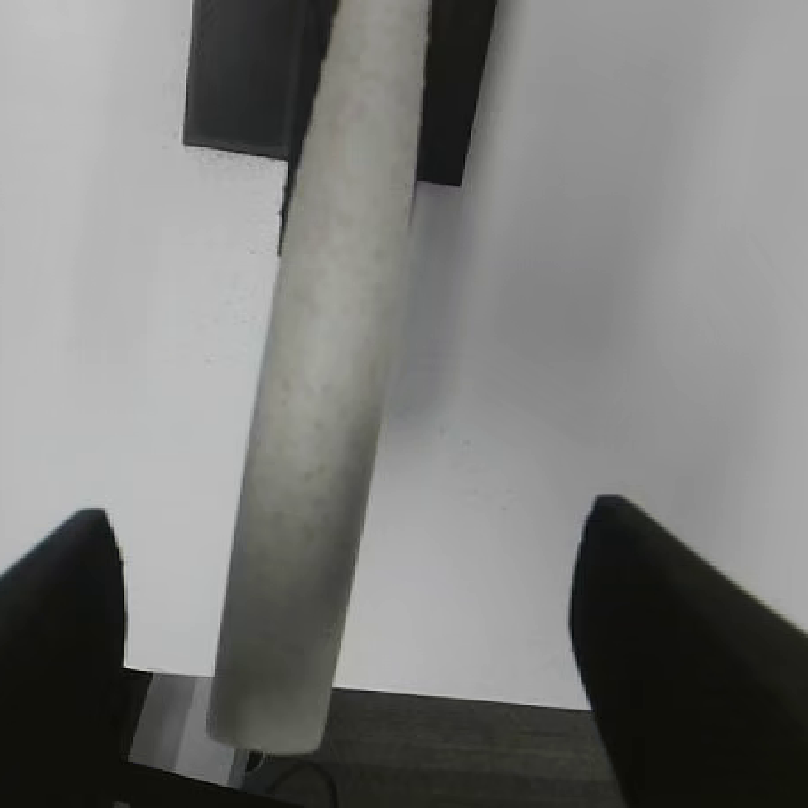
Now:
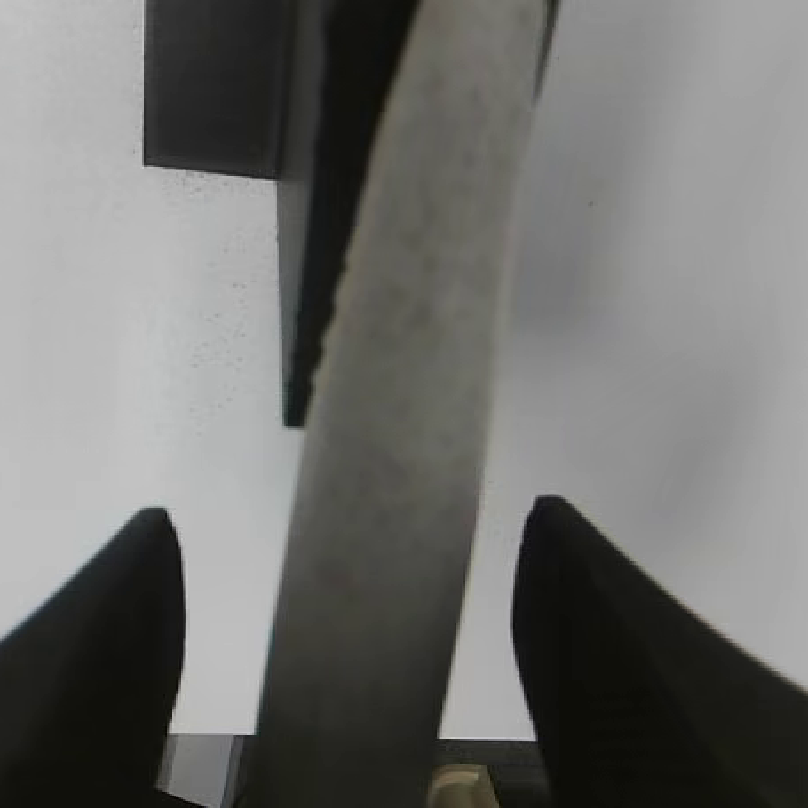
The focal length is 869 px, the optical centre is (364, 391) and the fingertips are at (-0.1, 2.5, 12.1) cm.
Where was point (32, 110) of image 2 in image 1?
[97, 96]
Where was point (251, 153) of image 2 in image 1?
[271, 137]
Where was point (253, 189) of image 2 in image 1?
[272, 168]
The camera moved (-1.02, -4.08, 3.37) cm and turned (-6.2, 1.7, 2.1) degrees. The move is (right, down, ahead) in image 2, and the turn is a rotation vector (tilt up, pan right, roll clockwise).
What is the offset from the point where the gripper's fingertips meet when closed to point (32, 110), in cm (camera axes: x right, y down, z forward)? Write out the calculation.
Same point in image 1: (97, 96)
Lens distortion: small
Corrected for the turn = (97, 96) rotated by (6.2, -1.7, -2.1) degrees = (43, -6)
Parallax in y = -6 - 110 = -116 px
Pixels from centre = -6 - 391 = -397 px
Depth = (focal length * move down - pixels from centre * move ahead) / parallax = (869 * (-4.08) - (-397) * 3.37) / (-116) = (-3545.52 - (-1337.89)) / (-116) = -2207.63 / (-116) = 19.0 cm
Right of the camera = (x - centre x) * depth / focal length = (32 - 364) * 19.0 / 869 = -7.3 cm
Down from the camera = (y - centre y) * depth / focal length = (110 - 391) * 19.0 / 869 = -6.1 cm
From the fingertips = (right, down, depth) - fingertips = (-7.3, -6.1, 19.0) - (-0.1, 2.5, 12.1) = (-7.2, -8.6, 6.9) cm
Between the fingers? no
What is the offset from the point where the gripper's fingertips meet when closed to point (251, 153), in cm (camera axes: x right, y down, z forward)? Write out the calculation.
Same point in image 1: (271, 137)
Lens distortion: small
Corrected for the turn = (271, 137) rotated by (6.2, -1.7, -2.1) degrees = (229, 34)
Parallax in y = 34 - 153 = -119 px
Pixels from centre = 34 - 391 = -357 px
Depth = (focal length * move down - pixels from centre * move ahead) / parallax = (869 * (-4.08) - (-357) * 3.37) / (-119) = (-3545.52 - (-1203.09)) / (-119) = -2342.43 / (-119) = 19.7 cm
Right of the camera = (x - centre x) * depth / focal length = (251 - 364) * 19.7 / 869 = -2.6 cm
Down from the camera = (y - centre y) * depth / focal length = (153 - 391) * 19.7 / 869 = -5.4 cm
From the fingertips = (right, down, depth) - fingertips = (-2.6, -5.4, 19.7) - (-0.1, 2.5, 12.1) = (-2.5, -7.9, 7.6) cm
Between the fingers? no
